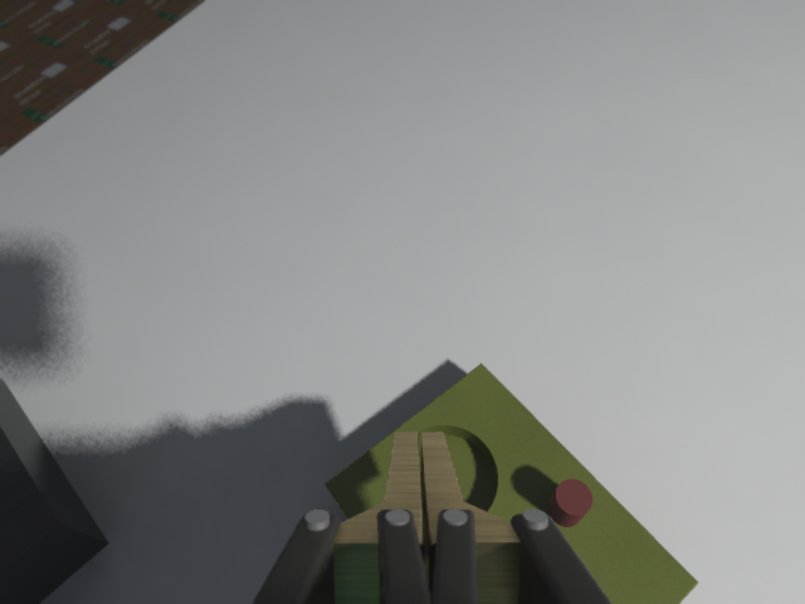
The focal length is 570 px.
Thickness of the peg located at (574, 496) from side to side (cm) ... 1
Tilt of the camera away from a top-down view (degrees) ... 34
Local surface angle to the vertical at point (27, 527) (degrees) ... 90
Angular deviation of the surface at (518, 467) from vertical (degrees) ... 90
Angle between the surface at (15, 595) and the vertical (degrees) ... 0
